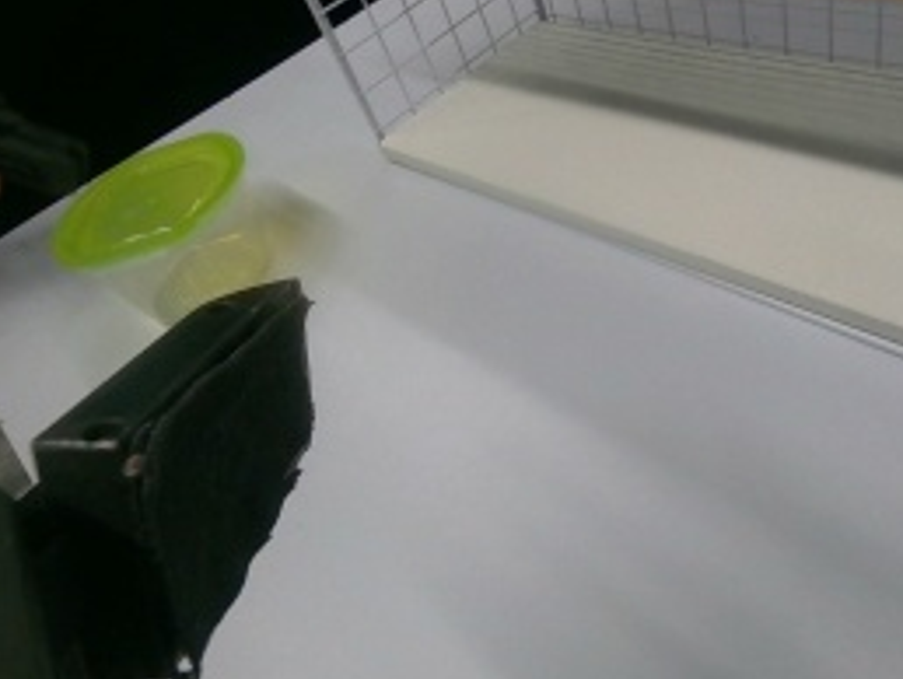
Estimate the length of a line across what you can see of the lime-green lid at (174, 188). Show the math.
True size ≈ 10.1 cm
Opposite edges: (56, 256), (241, 151)
Size in the image = √((241 - 56)² + (256 - 151)²) = 213 px
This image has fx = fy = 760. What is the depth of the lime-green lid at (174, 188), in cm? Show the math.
Distance from the camera = focal length × true size / size in the image = 760 × 10.1 / 213 = 36.0 cm
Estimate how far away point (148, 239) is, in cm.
35.9
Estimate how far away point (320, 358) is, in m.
0.357
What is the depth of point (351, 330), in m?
0.365
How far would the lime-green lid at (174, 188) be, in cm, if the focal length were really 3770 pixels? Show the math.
Distance from the camera = focal length × true size / size in the image = 3770 × 10.1 / 213 = 178.8 cm
